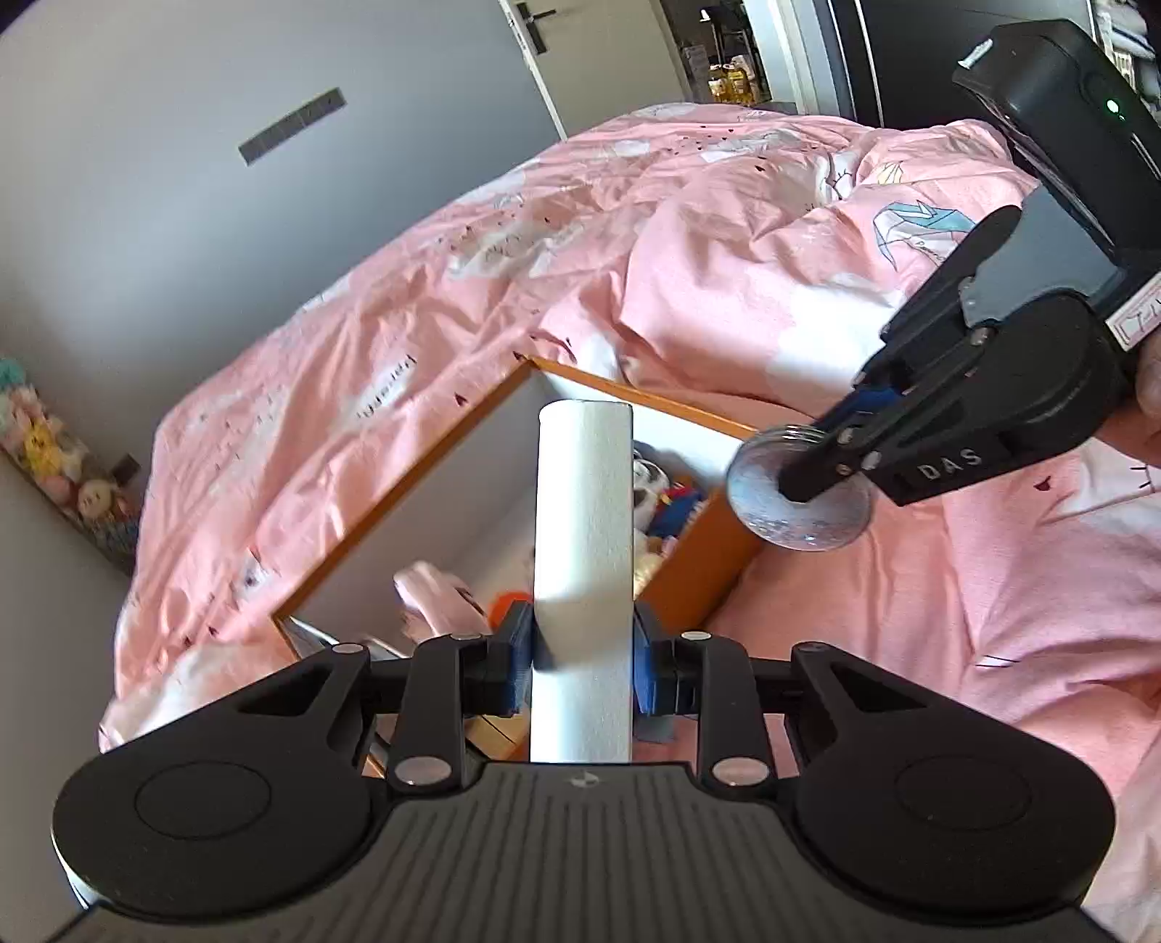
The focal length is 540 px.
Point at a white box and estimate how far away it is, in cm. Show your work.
Position in the image: (583, 574)
Edges: (534, 581), (632, 582)
Span in pixels = √((632 - 534)² + (582 - 581)²) = 98 px
True span ≈ 2.6 cm
Depth = focal length · true span / span in pixels = 540 · 2.6 / 98 = 14.3 cm
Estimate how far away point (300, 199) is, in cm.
162.6
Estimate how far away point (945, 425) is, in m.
0.126
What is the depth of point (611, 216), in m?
0.871
